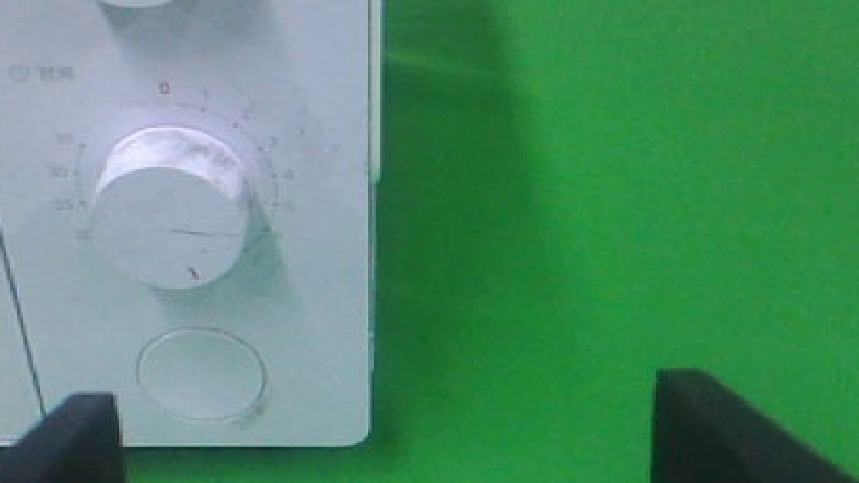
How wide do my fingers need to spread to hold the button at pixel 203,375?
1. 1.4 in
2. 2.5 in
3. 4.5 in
1
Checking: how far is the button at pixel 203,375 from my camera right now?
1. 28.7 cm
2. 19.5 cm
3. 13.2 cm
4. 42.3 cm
1
